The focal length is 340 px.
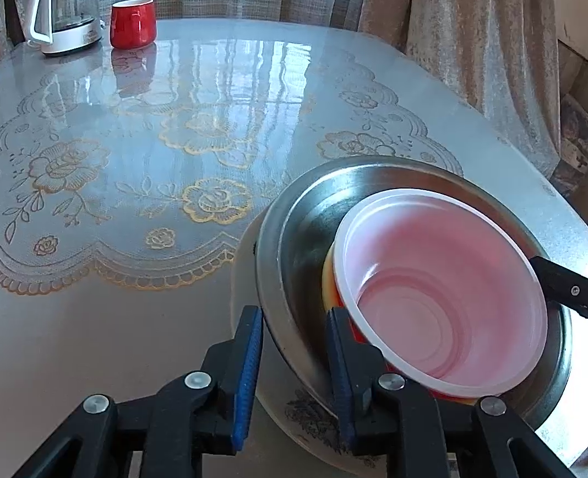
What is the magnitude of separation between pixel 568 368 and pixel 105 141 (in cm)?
40.8

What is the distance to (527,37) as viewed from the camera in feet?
2.83

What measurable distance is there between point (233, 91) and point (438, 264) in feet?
1.13

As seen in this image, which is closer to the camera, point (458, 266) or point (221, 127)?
point (458, 266)

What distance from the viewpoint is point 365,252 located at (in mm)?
168

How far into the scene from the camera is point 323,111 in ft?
1.33

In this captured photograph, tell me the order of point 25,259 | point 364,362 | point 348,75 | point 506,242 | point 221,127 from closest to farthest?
point 364,362 < point 506,242 < point 25,259 < point 221,127 < point 348,75

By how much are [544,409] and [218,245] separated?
0.724 feet

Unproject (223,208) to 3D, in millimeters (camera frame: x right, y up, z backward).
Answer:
(-55, 23, -260)

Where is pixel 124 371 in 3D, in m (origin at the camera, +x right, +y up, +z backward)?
(-0.095, -0.075, -0.162)

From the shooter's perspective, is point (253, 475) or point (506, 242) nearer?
point (253, 475)

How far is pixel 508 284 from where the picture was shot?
0.16 meters

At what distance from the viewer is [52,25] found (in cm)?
40.9

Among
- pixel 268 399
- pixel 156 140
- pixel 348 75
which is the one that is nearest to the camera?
pixel 268 399

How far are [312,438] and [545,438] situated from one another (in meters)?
0.19

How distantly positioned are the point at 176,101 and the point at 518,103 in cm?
124.4

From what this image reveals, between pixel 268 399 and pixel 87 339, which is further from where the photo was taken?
pixel 87 339

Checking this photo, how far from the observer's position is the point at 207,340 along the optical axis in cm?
18.7

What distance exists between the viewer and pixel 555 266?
14.5cm

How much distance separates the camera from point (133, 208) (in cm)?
24.4

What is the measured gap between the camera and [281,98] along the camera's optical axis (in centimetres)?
41.2

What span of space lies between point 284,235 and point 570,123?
7.034ft

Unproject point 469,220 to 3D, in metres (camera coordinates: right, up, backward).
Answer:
(0.098, 0.009, -0.172)
